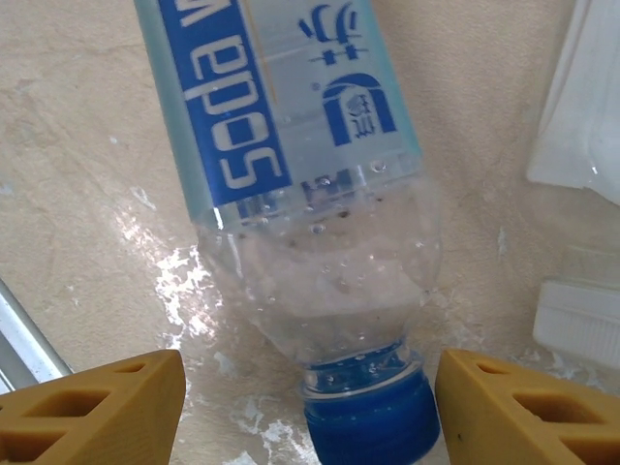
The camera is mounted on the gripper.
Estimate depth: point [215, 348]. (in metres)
0.130 m or so.
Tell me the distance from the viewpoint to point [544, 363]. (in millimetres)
Its depth is about 120 mm.
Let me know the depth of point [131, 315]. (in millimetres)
It's 134 mm away.
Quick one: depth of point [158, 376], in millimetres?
Around 80 mm.
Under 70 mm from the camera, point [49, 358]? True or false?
false
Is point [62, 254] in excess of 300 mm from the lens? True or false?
false
